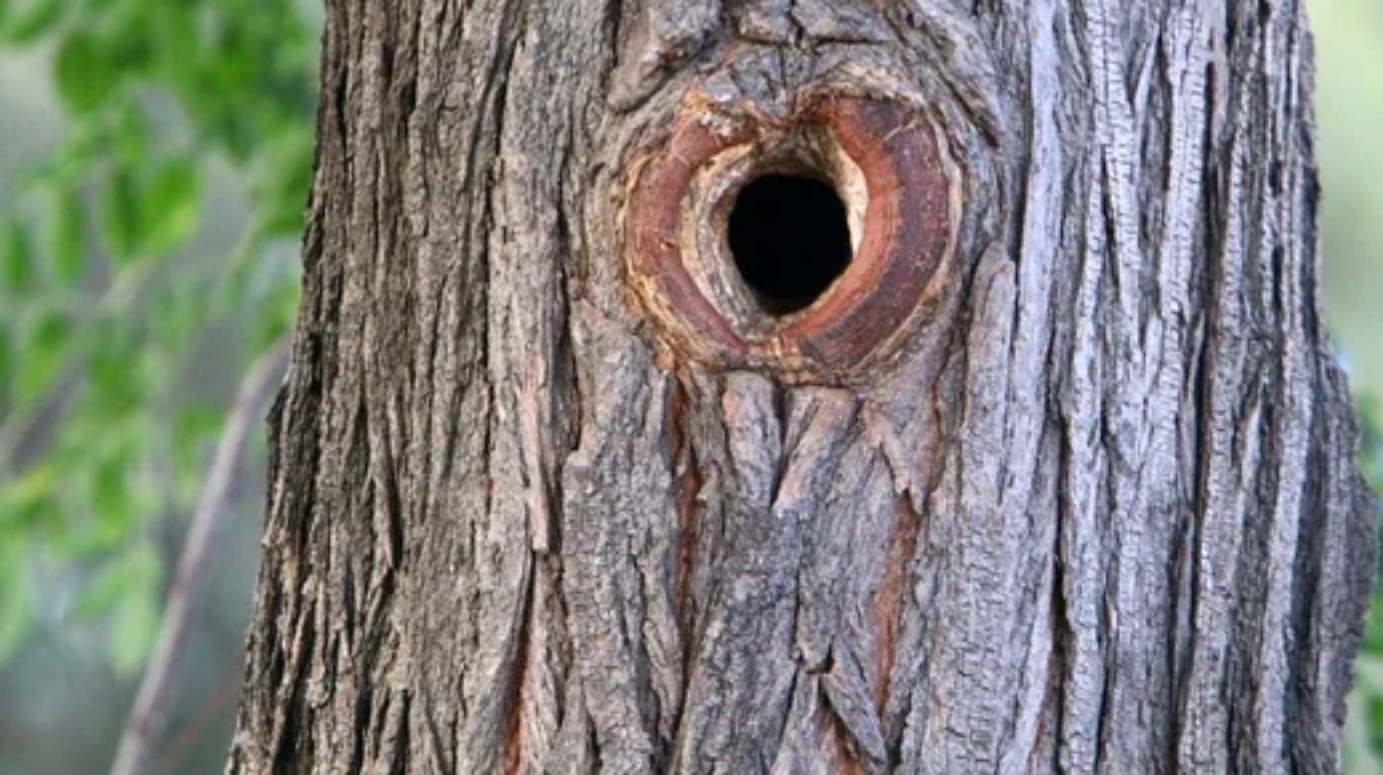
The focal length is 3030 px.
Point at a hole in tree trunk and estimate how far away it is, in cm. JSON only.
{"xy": [790, 238], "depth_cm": 108.6}
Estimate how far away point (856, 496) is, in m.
0.971
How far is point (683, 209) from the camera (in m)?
0.976
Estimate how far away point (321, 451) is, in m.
1.044
